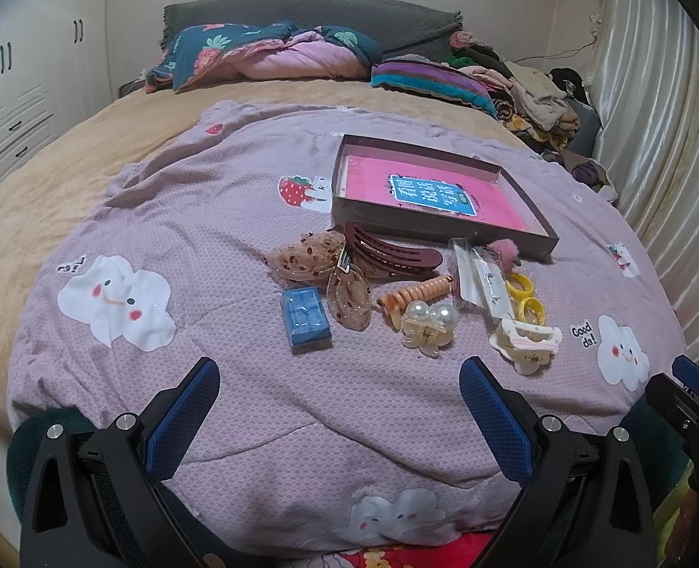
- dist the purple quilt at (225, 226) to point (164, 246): 73 mm
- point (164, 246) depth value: 268 mm
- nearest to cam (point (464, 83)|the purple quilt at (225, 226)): The purple quilt at (225, 226)
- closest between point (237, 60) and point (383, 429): Point (383, 429)
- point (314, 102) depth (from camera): 751 mm
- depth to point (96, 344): 178 mm
